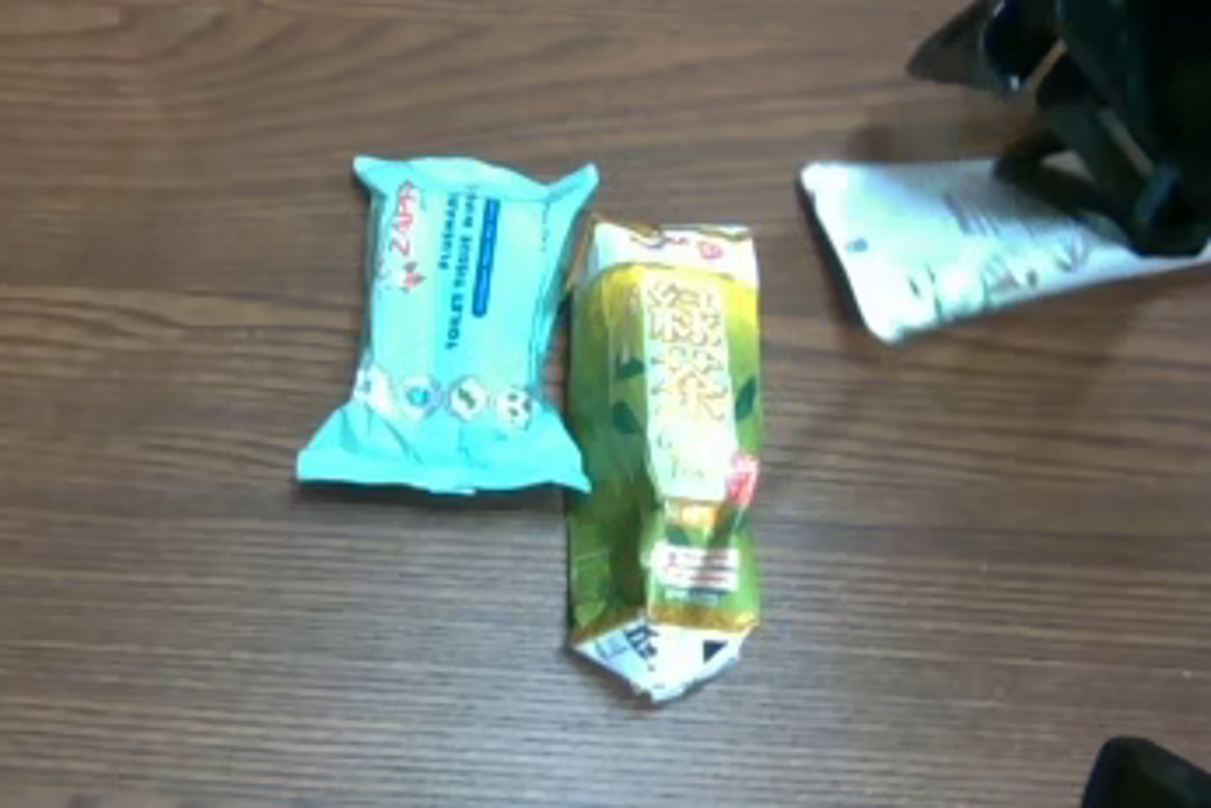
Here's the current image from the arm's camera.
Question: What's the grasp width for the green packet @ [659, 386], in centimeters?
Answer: approximately 5 centimeters

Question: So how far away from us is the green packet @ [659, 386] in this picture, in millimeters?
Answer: approximately 324 millimeters

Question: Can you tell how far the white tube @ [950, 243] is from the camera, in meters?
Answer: approximately 0.39 meters

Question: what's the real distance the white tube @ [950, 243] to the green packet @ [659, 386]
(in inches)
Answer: approximately 5 inches

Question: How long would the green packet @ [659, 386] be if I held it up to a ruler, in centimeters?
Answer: approximately 14 centimeters

